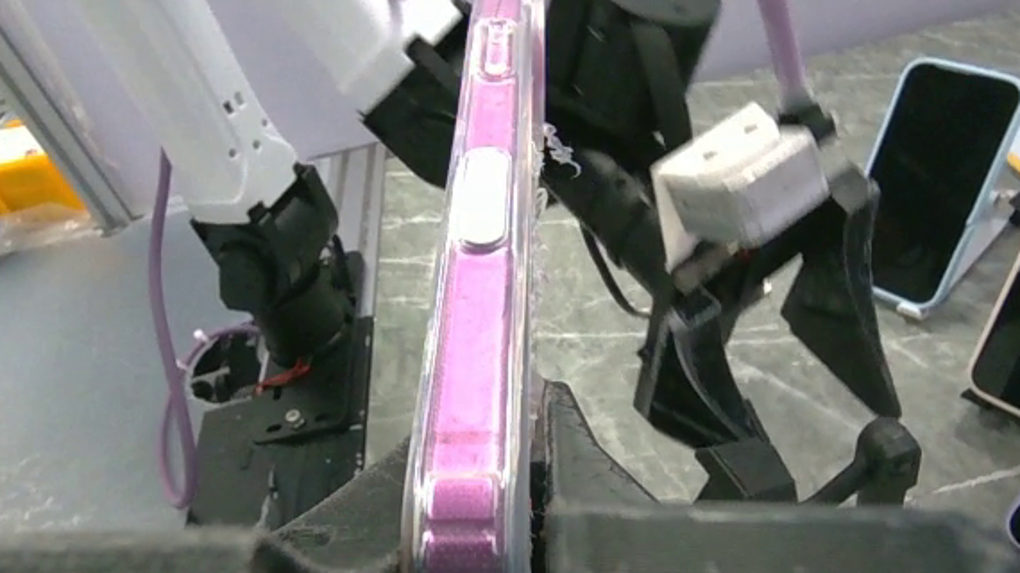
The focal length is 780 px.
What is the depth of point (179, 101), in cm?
44.2
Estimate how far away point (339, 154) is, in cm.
84.0
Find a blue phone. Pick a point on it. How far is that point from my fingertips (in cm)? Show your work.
Where the fingertips would meet: pixel (519, 393), depth ≈ 14.9 cm
Blue phone: pixel (954, 119), depth ≈ 47.6 cm
Forward = object depth - fingertip depth = 47.6 - 14.9 = 32.7 cm
Right of the fingertips ≈ 25.6 cm
Down from the fingertips ≈ -12.8 cm
Distance = √(forward² + right² + down²) = √(32.7² + 25.6² + (-12.8)²) = 43.5 cm
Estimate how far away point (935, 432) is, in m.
0.45
